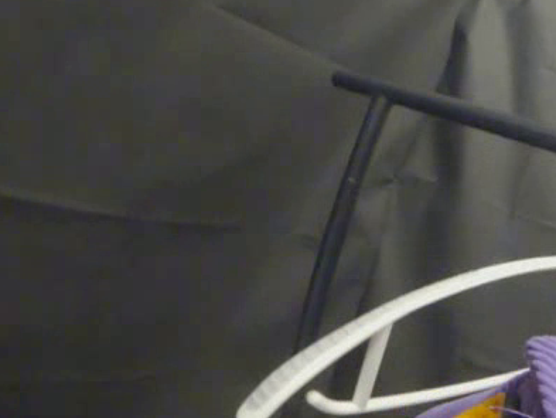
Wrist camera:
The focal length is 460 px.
The surface at (166, 173) — depth? 77.6cm
In the actual world, the surface at (186, 329) is how far from the surface at (166, 163)? 34.9cm
How far back from the lens is the surface at (180, 320)? 85.5cm
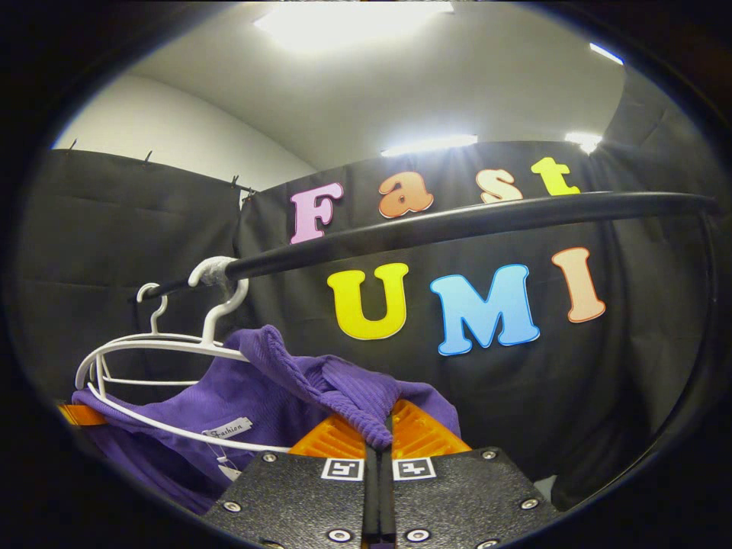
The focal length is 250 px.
The surface at (242, 264) — depth? 18.1cm
In the actual world, the surface at (555, 247) is how far from the surface at (582, 283)? 19.0cm
How far back from the lens is the surface at (555, 247)? 72.4cm
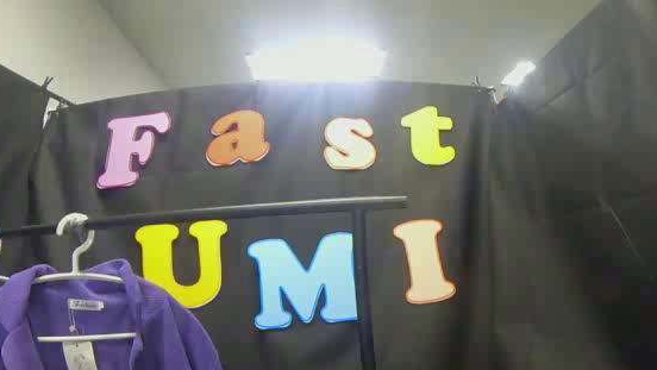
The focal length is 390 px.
The surface at (365, 338) — depth? 41.5cm
In the actual world, the surface at (233, 308) is how far from the surface at (156, 39)? 289.5cm
How far back from the lens is the surface at (373, 18)? 286.3cm
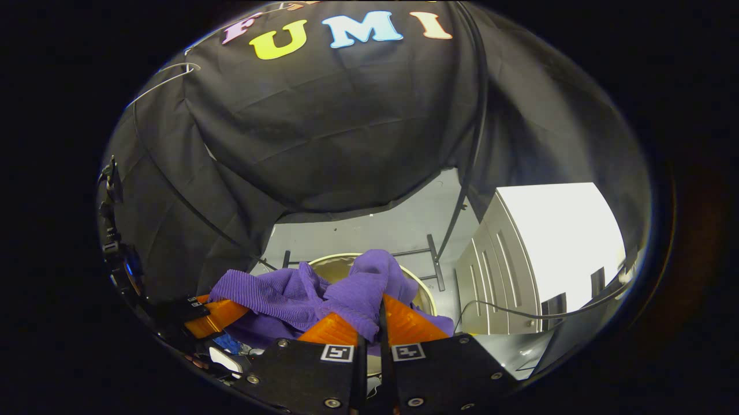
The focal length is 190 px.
The surface at (274, 246) — depth? 103.3cm
In the actual world, the surface at (486, 120) is how far from the surface at (274, 246)? 158.4cm
How far back from the lens is the surface at (366, 148)? 93.8cm
